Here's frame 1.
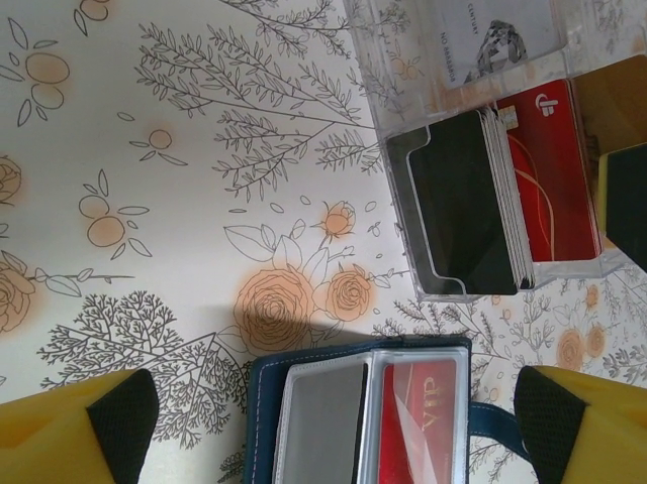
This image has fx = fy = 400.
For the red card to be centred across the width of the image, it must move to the left.
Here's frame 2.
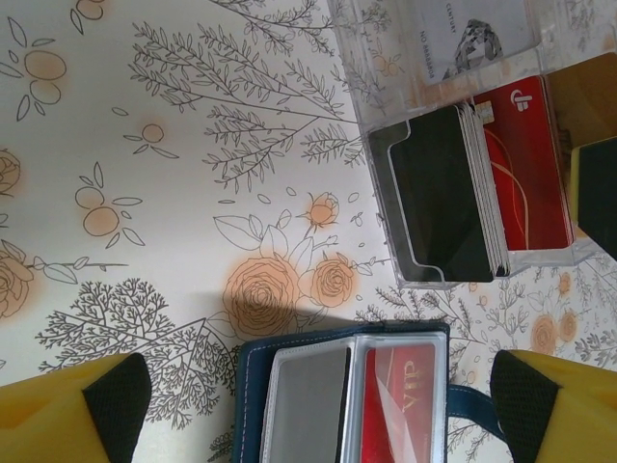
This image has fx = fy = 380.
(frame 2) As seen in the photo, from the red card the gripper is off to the left.
